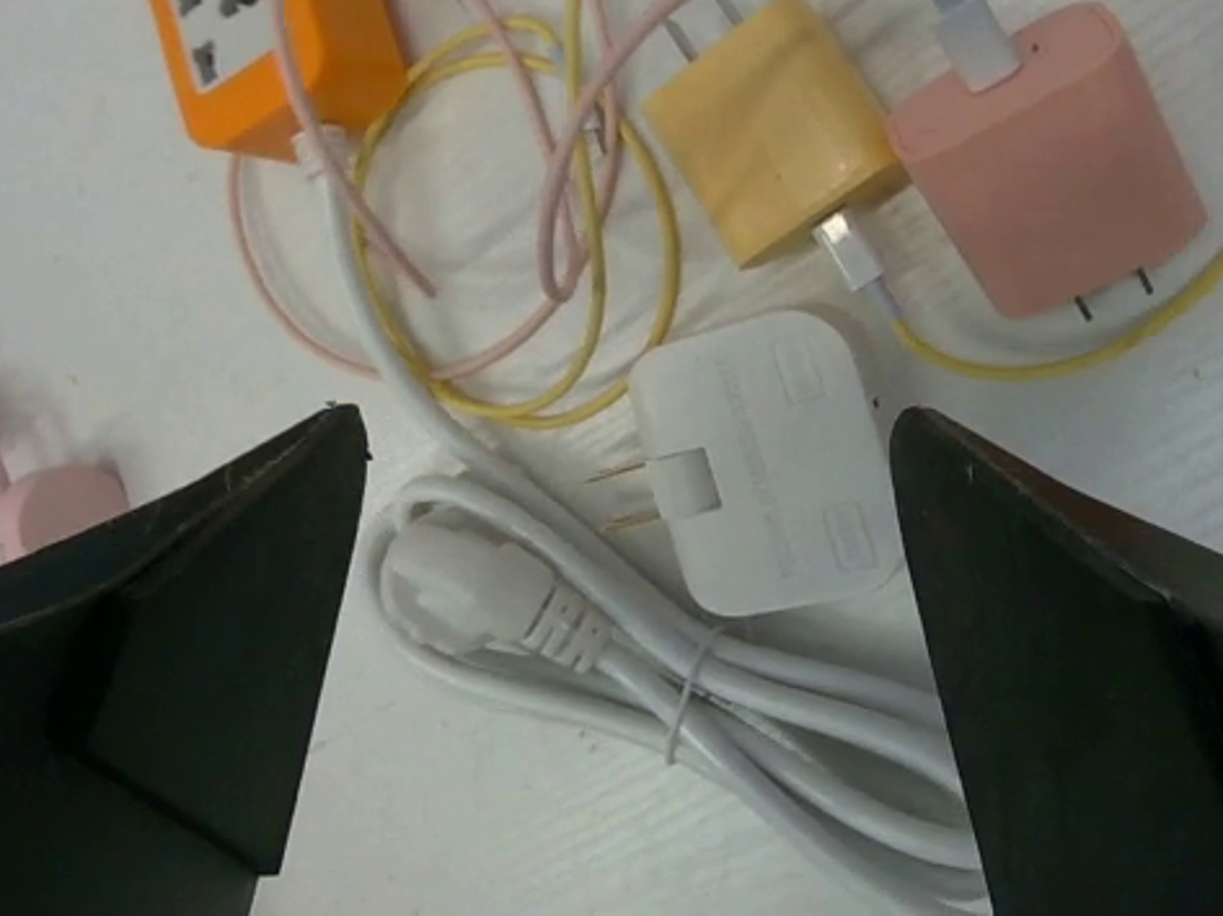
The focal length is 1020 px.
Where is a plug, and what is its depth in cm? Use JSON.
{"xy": [1048, 172], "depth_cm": 17.6}
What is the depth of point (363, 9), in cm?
25.2
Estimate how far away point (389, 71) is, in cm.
25.5
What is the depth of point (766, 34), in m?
0.207
